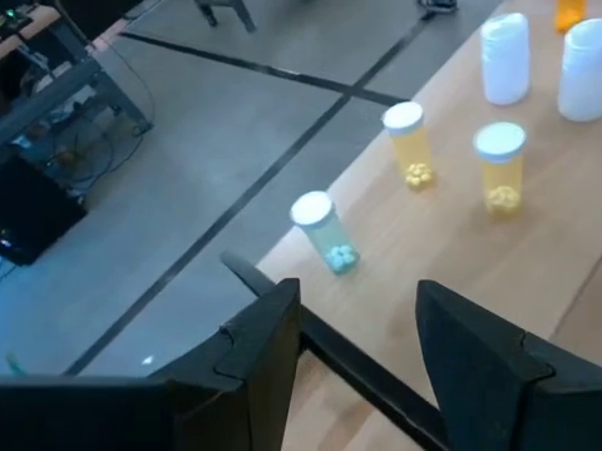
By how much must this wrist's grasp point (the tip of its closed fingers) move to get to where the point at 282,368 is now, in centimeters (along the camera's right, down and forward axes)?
(-2.1, 0.9, -2.8)

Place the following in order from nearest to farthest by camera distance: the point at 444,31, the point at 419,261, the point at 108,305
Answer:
1. the point at 419,261
2. the point at 108,305
3. the point at 444,31

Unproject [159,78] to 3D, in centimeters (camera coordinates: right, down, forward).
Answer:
(-111.6, -117.4, 331.3)

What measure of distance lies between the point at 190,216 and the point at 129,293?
46.2 centimetres

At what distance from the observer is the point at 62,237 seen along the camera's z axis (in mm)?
2487

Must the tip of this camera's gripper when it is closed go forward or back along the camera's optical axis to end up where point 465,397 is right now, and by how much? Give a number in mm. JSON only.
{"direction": "back", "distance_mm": 34}

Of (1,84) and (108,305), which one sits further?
(1,84)

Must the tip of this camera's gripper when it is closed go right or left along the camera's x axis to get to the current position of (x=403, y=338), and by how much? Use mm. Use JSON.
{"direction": "right", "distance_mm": 44}

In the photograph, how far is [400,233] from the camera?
285 millimetres

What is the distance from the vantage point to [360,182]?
0.33 m

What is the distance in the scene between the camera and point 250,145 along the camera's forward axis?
2246 millimetres

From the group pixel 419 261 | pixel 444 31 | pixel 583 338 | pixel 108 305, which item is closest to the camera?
pixel 419 261

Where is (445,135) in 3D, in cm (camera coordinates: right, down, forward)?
(11.8, -7.3, 32.4)

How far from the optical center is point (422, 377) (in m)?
0.22

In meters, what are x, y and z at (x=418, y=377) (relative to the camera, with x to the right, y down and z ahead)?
(0.066, 0.085, 0.221)

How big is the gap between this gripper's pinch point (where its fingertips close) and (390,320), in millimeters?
151

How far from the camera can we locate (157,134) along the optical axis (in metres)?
2.76

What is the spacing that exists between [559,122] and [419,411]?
23.6 cm

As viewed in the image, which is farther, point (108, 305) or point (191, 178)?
point (191, 178)

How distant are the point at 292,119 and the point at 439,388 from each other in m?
2.23

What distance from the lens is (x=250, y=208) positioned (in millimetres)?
1936

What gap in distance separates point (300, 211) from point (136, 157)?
2702 mm

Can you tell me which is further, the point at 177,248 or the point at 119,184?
the point at 119,184

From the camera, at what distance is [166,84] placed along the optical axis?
3.19m

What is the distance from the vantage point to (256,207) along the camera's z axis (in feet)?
6.32

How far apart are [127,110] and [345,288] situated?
2912mm

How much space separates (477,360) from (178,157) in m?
2.57
